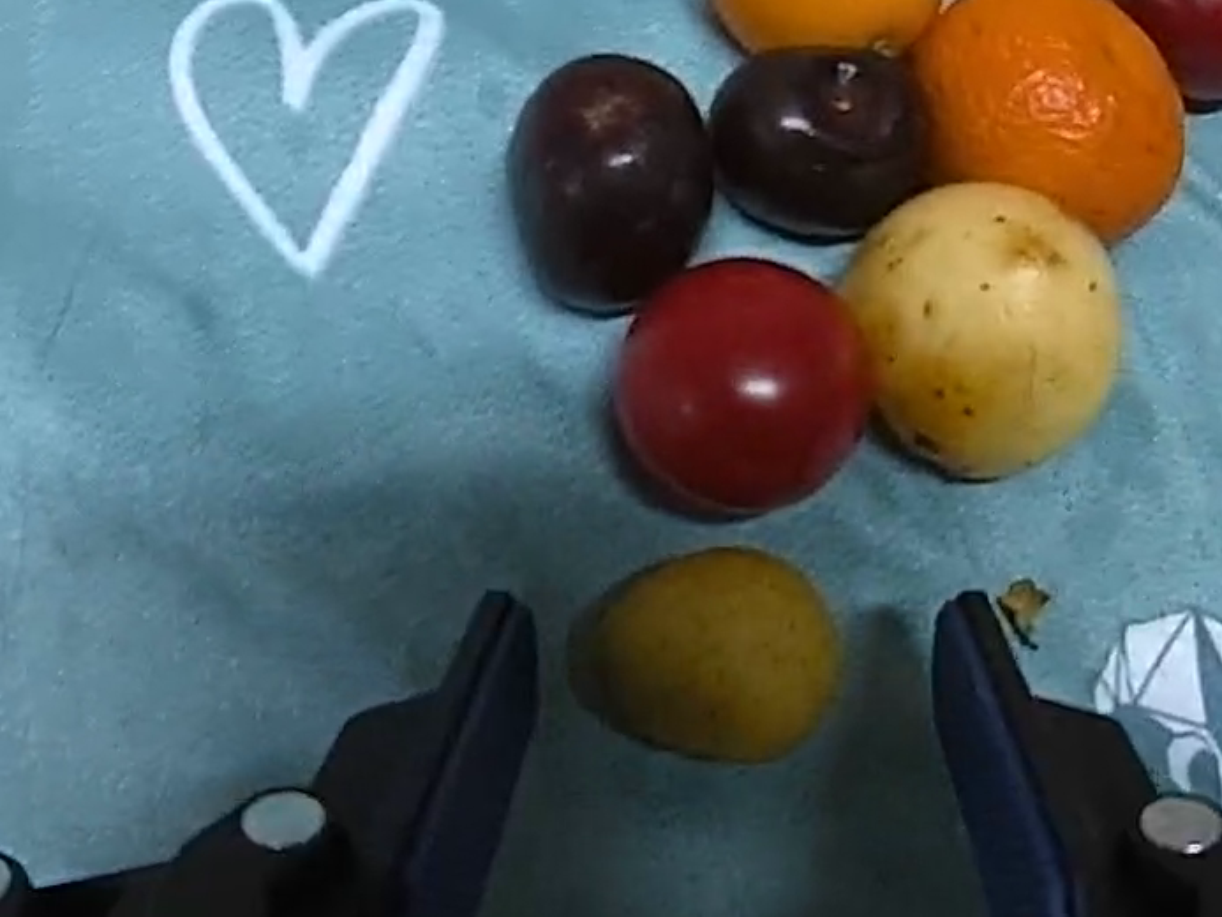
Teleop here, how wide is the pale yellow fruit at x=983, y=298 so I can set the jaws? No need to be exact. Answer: 3 centimetres
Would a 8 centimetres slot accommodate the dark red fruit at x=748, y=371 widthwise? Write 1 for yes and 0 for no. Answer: 1
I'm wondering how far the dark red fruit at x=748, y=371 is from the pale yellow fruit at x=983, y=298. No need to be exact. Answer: 3 centimetres
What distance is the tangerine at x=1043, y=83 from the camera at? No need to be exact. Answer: 14 centimetres
